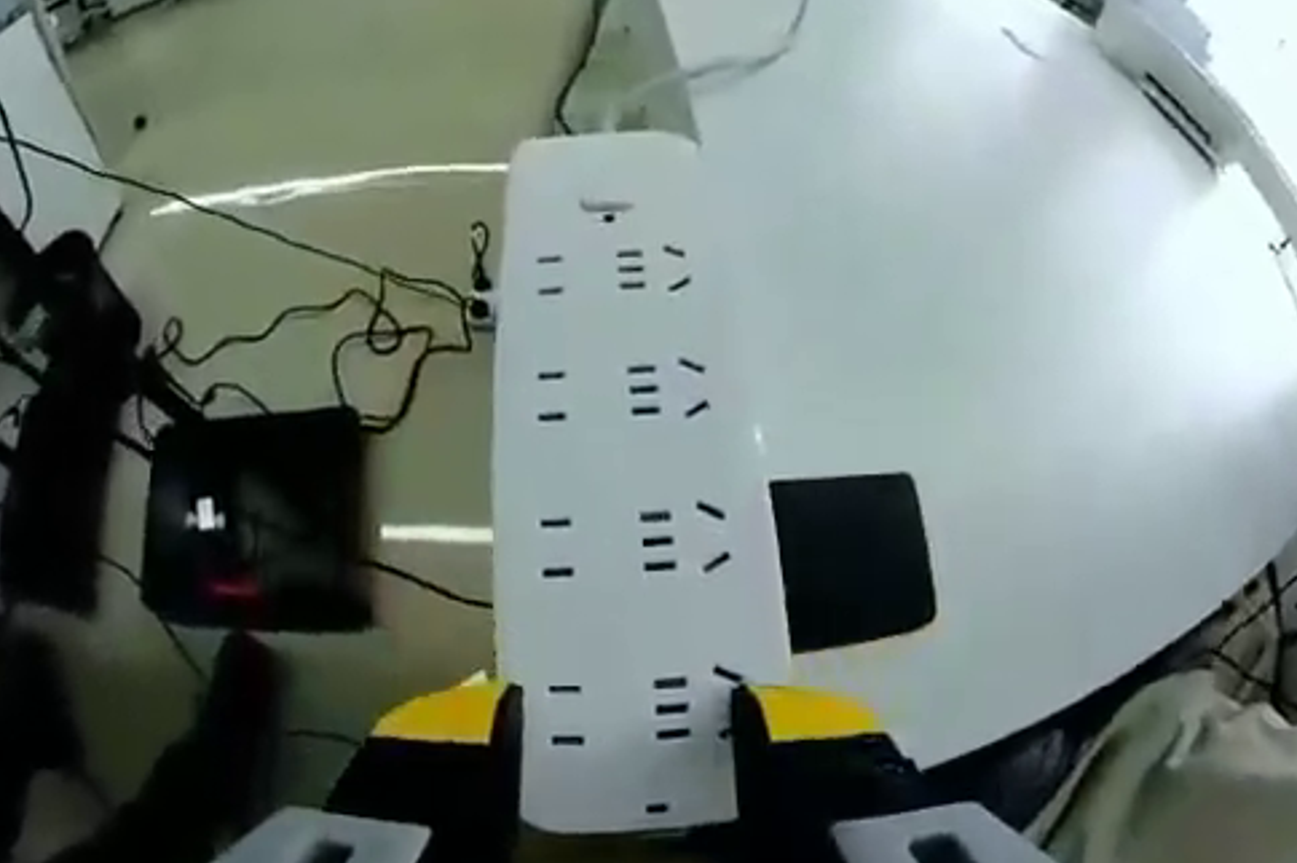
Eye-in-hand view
**How far off is the long white power strip from whoever took this picture, in cm?**
about 14.4cm

**The long white power strip less wide than 10cm? Return a boolean.**
true

**Tell me how far into the scene the white table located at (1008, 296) sits, measured from the camera. Answer in cm.**
about 21.3cm

